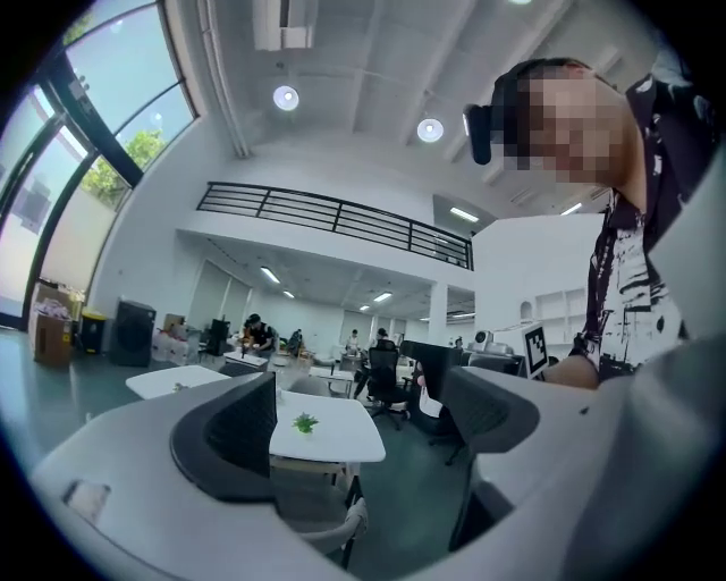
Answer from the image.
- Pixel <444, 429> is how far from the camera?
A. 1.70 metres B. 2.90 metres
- A.
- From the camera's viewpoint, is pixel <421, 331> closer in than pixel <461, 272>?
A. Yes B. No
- B.
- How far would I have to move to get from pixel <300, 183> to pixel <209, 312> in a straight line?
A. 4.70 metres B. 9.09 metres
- A.
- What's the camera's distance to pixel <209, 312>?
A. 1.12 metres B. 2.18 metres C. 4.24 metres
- C.
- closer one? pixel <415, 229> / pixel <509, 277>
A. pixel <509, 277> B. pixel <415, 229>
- A.
